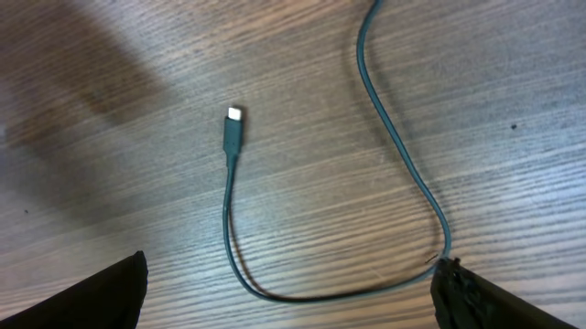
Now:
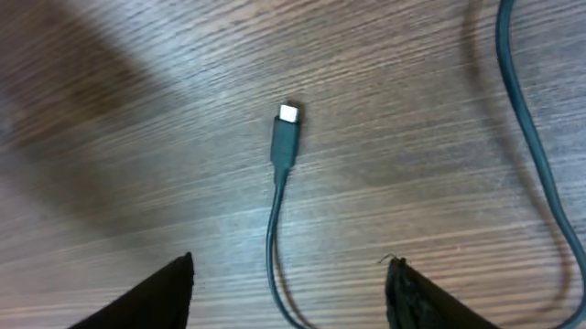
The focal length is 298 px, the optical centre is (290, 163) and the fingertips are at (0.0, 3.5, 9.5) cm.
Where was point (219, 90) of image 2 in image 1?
[183, 99]
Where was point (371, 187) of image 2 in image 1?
[297, 167]
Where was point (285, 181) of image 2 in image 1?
[235, 166]
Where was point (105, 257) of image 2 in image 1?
[84, 244]
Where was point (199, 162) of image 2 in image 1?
[168, 154]
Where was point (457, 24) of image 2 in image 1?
[338, 54]
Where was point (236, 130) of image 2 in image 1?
[197, 128]
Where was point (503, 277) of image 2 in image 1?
[396, 231]
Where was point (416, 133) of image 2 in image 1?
[323, 126]
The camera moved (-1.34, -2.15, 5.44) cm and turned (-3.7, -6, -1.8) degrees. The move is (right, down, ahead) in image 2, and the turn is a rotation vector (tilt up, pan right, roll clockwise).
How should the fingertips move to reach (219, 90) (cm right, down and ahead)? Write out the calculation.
Match in image 1: (183, 99)
Lens distortion: small, but the parallax is too slight for a reliable depth
Estimated depth ~ 13.7 cm
Right of the camera = (x - centre x) * depth / focal length = (219 - 290) * 13.7 / 298 = -3.3 cm
Down from the camera = (y - centre y) * depth / focal length = (90 - 163) * 13.7 / 298 = -3.4 cm
Offset = (right, down, depth) - fingertips = (-3.3, -3.4, 13.7) - (0.0, 3.5, 9.5) = (-3.3, -6.9, 4.2) cm
Between the fingers? no
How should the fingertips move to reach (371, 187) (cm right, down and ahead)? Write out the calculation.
Match in image 1: (297, 167)
Lens distortion: small
With the camera's turn undone = (297, 167) rotated by (3.7, 6, 1.8) degrees = (329, 148)
Parallax in x = 329 - 371 = -42 px
Pixels from centre = 329 - 290 = 39 px
Depth = (focal length * move right - pixels from centre * move ahead) / parallax = (298 * (-1.34) - 39 * 5.44) / (-42) = (-399.32 - 212.16) / (-42) = -611.48 / (-42) = 14.6 cm
Right of the camera = (x - centre x) * depth / focal length = (371 - 290) * 14.6 / 298 = 4.0 cm
Down from the camera = (y - centre y) * depth / focal length = (187 - 163) * 14.6 / 298 = 1.2 cm
Offset = (right, down, depth) - fingertips = (4.0, 1.2, 14.6) - (0.0, 3.5, 9.5) = (4.0, -2.3, 5.1) cm
Between the fingers? no
